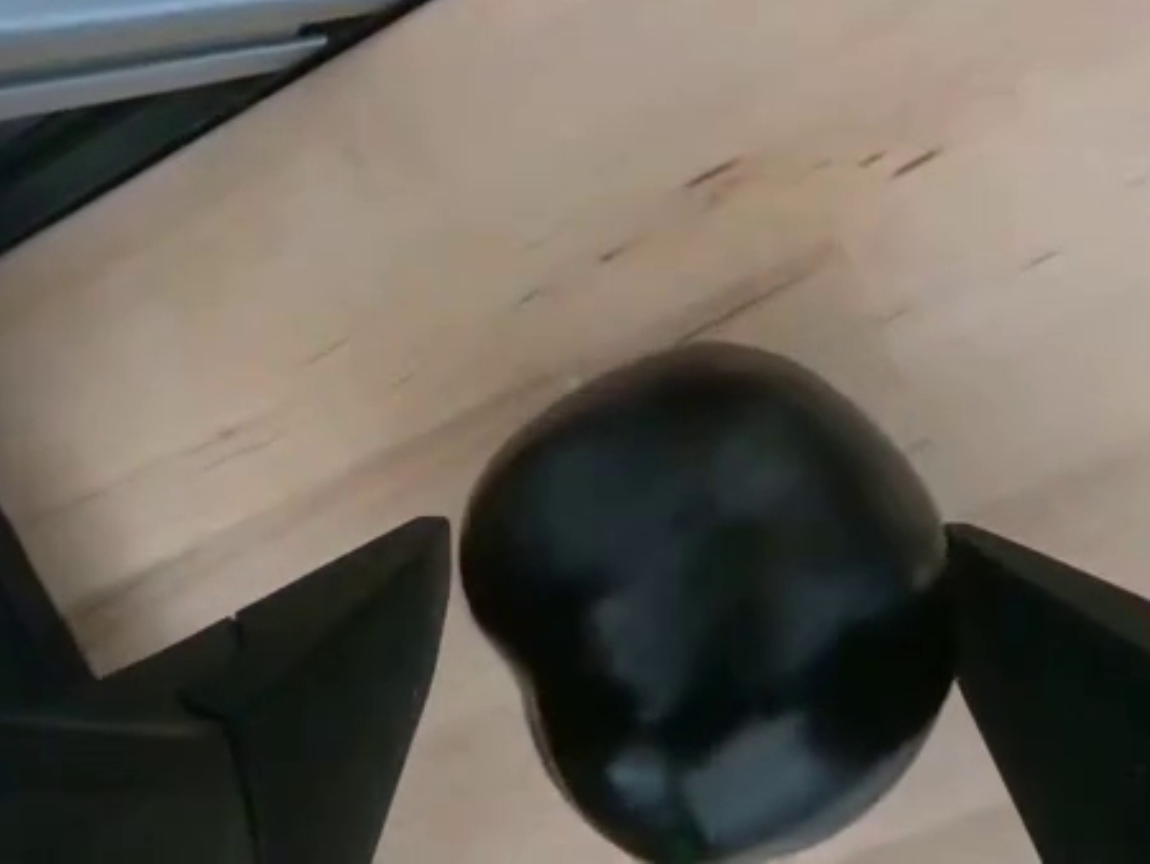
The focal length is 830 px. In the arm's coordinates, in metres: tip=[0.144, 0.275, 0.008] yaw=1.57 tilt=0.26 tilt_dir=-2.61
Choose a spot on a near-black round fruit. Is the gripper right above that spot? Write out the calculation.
Near-black round fruit: pixel (706, 594)
Spot straight below the gripper: (706, 550)
Offset right in the image ≈ 0.002 m
Offset up in the image ≈ 0.004 m
Image right, in the arm's axes = (cos(yaw), sin(yaw)) = (cos(1.57), sin(1.57)) = (0.001, 1.000)
Image up, in the arm's axes = (-sin(yaw), cos(yaw)) = (-1.000, 0.001)
Move = offset right · image right + offset up · image up = 0.002 · (0.001, 1.000) + 0.004 · (-1.000, 0.001) = (-0.004, 0.002) m
Goal = tip + move = (0.144, 0.275) + (-0.004, 0.002) = (0.140, 0.277) m
Distance to move = √((-0.004)² + 0.002²) = 0.004 m
Lined up (within 0.02 m)? 0.004 < 0.02, so yes
